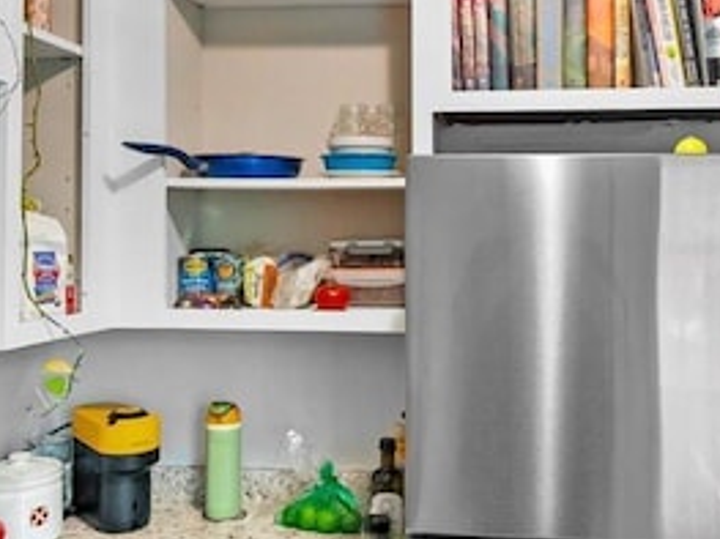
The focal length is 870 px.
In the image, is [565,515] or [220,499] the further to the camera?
[220,499]

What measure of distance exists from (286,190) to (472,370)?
84 cm

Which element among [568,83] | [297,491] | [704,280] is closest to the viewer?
[704,280]

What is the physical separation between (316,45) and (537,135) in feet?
1.82

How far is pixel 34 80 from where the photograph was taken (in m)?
1.64

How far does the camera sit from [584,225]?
1255 millimetres

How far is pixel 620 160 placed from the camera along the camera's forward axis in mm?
1238

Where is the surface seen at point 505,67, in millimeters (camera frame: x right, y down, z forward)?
(293, -404, 1711)

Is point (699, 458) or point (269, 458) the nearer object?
point (699, 458)

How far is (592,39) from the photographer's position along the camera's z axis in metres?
1.69

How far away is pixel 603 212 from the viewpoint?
1.25 metres

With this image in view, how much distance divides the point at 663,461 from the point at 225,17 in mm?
1427

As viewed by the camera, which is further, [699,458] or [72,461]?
[72,461]

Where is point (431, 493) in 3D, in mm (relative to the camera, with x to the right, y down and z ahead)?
(111, 339, 1309)

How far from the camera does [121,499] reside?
1.86 metres

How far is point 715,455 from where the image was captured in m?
1.21

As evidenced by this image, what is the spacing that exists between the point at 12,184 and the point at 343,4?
0.88m

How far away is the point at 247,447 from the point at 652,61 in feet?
4.11

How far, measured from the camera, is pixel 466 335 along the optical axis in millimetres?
1292

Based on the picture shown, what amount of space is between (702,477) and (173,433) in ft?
4.23

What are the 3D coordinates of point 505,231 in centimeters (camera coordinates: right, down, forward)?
(22, -6, 128)

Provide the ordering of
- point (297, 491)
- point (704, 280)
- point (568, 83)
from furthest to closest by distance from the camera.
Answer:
point (297, 491) → point (568, 83) → point (704, 280)

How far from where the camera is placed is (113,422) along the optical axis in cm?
187
